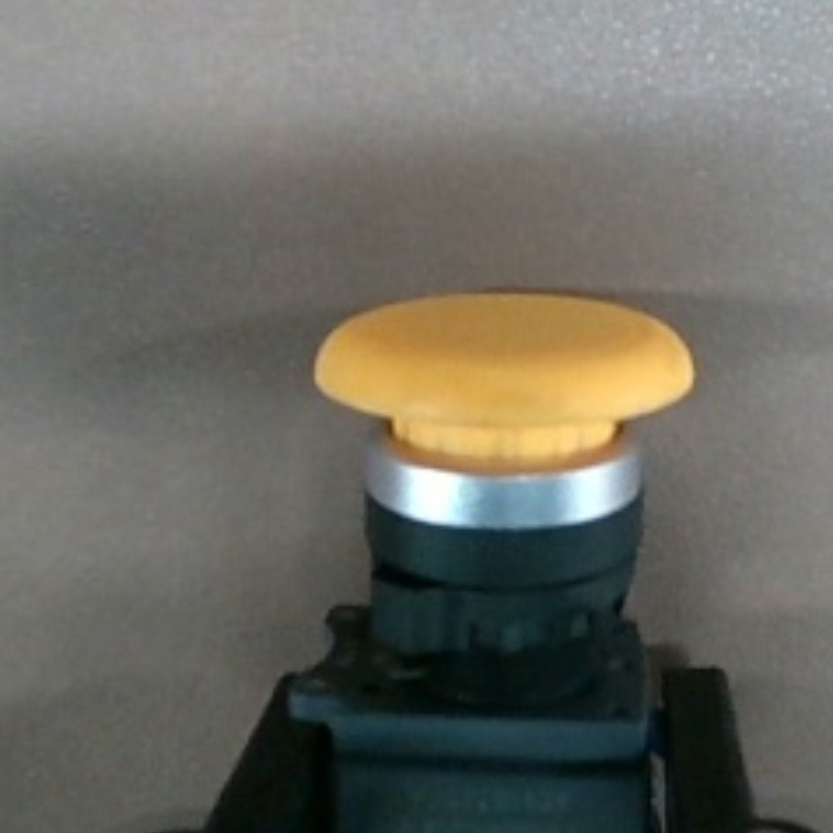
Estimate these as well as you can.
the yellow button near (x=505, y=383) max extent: 0.038m.
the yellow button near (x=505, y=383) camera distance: 0.135m.
